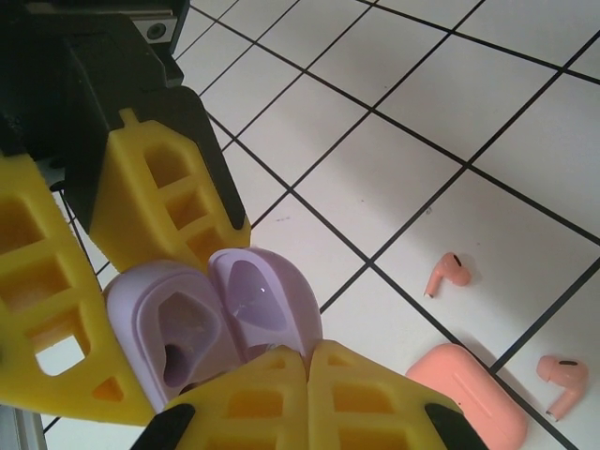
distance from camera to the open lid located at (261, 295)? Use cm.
Around 8.2 centimetres
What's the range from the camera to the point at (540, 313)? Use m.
Around 0.211 metres
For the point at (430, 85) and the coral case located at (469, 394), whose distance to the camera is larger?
The point at (430, 85)
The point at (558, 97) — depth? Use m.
Around 0.261 metres
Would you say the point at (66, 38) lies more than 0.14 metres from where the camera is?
No
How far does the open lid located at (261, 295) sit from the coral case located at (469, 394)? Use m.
Around 0.162 metres
